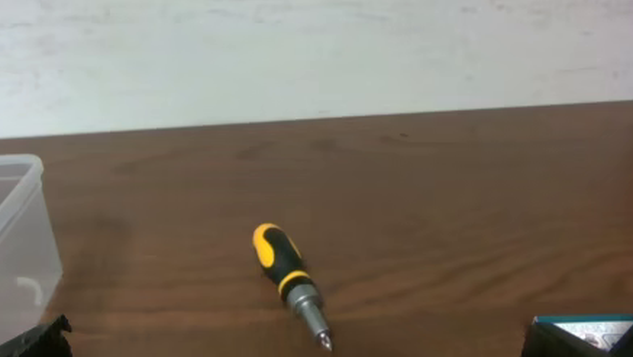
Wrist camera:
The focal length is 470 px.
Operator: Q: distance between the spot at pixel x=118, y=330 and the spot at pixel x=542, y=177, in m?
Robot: The actual distance between the spot at pixel x=118, y=330 and the spot at pixel x=542, y=177 is close to 0.416 m.
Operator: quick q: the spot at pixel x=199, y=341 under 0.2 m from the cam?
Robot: No
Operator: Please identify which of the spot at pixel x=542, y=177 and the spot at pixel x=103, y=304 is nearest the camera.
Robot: When the spot at pixel x=542, y=177 and the spot at pixel x=103, y=304 are compared by distance to the camera, the closer is the spot at pixel x=103, y=304.
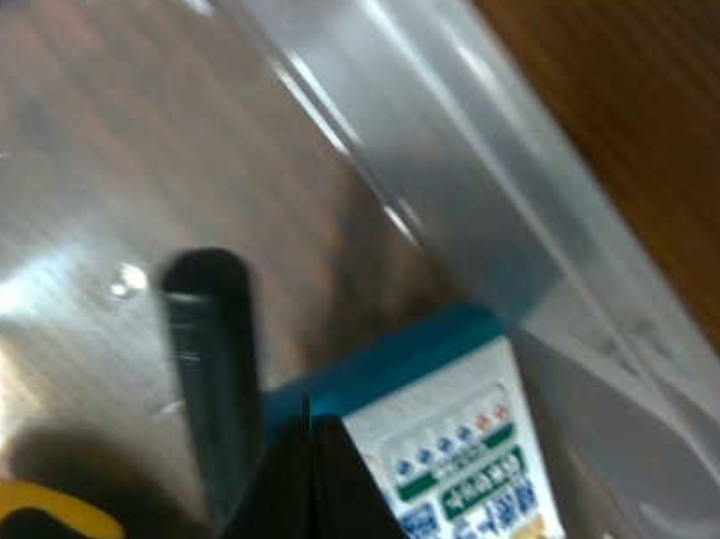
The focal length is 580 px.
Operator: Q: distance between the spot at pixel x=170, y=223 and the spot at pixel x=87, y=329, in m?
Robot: The actual distance between the spot at pixel x=170, y=223 and the spot at pixel x=87, y=329 is close to 0.043 m.
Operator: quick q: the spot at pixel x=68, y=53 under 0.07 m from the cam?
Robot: No
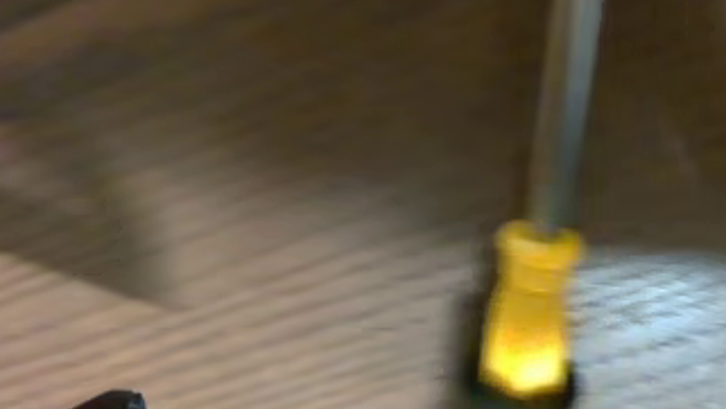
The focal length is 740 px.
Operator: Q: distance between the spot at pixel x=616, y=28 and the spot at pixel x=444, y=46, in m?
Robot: The actual distance between the spot at pixel x=616, y=28 and the spot at pixel x=444, y=46 is close to 0.024 m.
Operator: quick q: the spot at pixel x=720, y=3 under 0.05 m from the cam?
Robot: No
